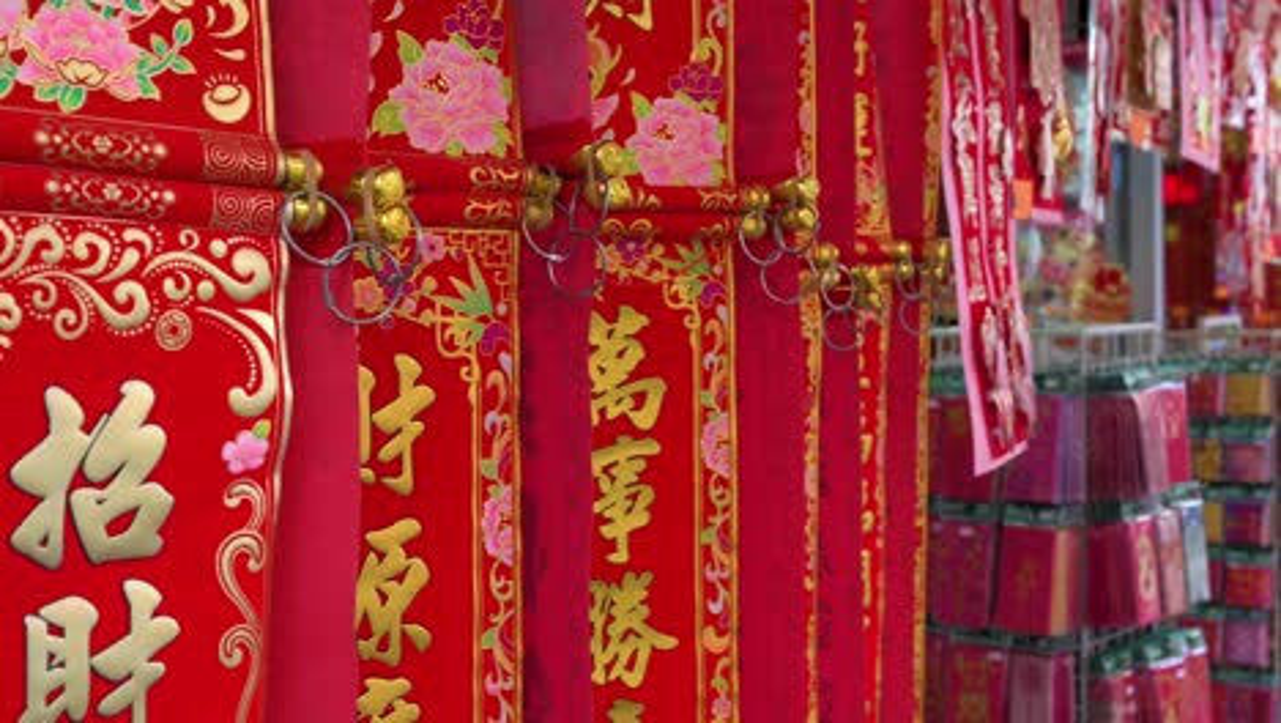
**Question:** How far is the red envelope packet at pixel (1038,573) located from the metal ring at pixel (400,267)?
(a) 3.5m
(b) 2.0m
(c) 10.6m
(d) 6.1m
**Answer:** b

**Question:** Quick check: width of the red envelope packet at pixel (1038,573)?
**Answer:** 0.1m.

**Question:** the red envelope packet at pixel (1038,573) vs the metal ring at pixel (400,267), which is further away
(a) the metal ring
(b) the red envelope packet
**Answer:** b

